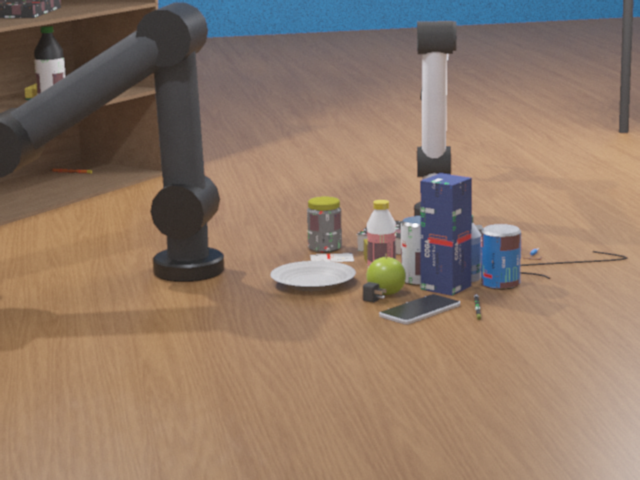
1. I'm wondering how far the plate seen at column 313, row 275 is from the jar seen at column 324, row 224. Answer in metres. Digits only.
0.18
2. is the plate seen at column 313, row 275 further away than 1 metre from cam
yes
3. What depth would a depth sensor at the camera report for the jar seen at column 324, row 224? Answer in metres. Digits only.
2.94
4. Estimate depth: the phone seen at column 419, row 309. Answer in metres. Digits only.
2.57
